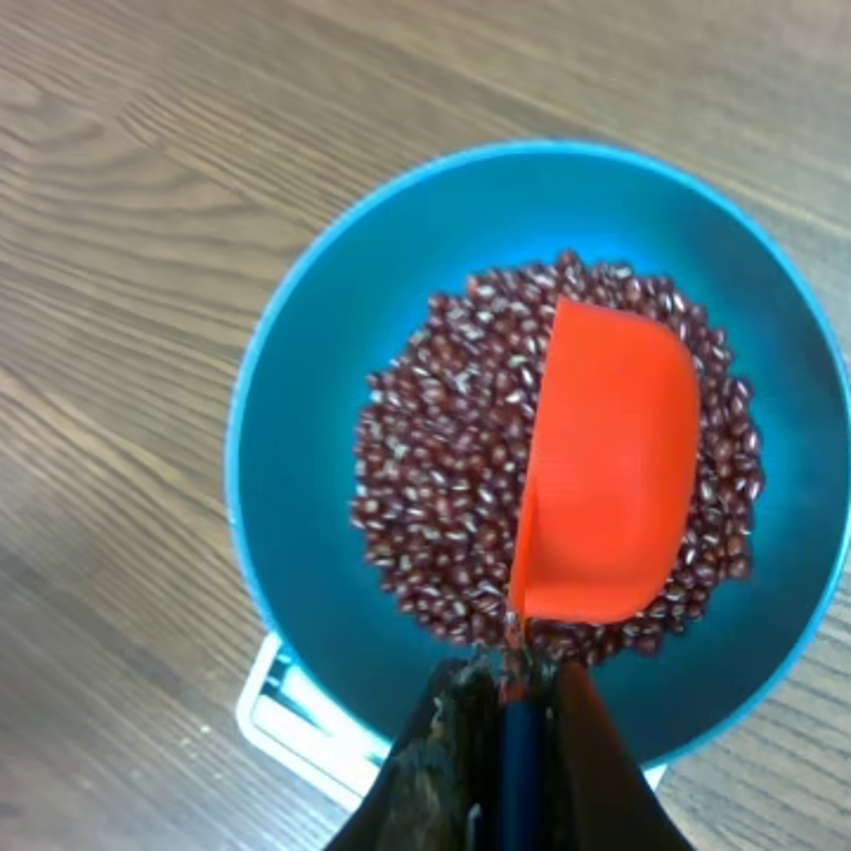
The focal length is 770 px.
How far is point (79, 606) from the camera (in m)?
0.336
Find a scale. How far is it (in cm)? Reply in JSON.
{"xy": [296, 724], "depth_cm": 29.4}
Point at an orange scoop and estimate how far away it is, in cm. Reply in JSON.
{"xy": [606, 495], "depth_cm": 12.6}
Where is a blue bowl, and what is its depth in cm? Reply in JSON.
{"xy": [497, 204], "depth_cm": 22.5}
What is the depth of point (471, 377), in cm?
25.1
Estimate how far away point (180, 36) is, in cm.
35.4
